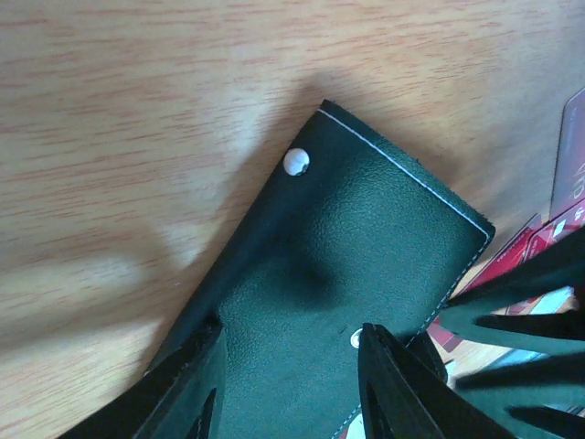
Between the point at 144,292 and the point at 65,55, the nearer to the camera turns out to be the point at 65,55.
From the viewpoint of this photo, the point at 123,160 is 7 centimetres away.
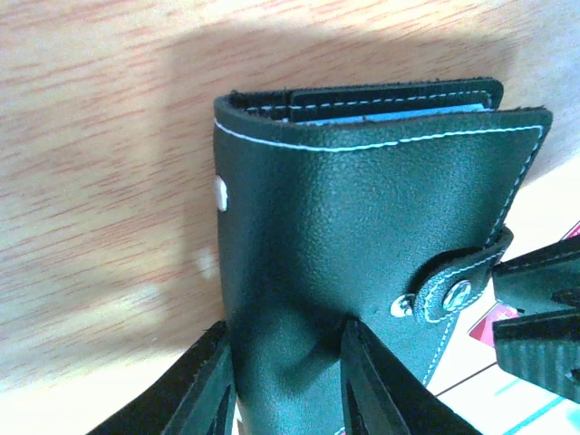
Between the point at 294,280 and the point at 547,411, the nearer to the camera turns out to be the point at 294,280.
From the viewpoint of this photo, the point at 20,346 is 7 centimetres away.
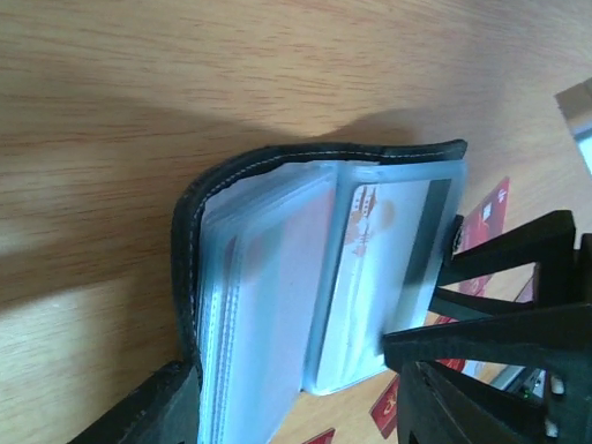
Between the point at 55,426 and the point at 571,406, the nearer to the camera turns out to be the point at 55,426.
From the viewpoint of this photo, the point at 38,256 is 9 centimetres away.
